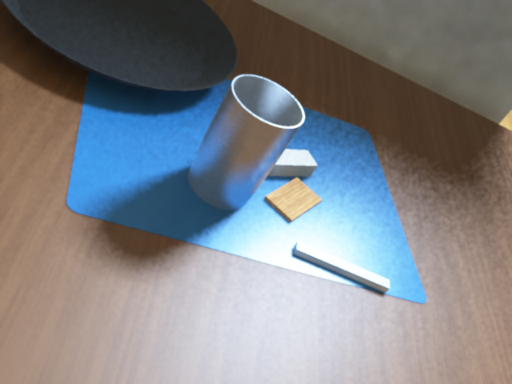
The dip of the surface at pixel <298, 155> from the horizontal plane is 0 deg.
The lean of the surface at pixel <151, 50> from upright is 90 deg.
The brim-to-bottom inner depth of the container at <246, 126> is 10 cm.
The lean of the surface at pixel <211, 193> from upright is 5 deg.
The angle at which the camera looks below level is 35 deg.
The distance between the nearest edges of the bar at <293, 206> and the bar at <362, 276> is 3 cm.
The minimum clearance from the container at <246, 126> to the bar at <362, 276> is 6 cm.
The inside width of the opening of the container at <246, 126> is 7 cm.
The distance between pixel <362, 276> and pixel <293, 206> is 9 cm.
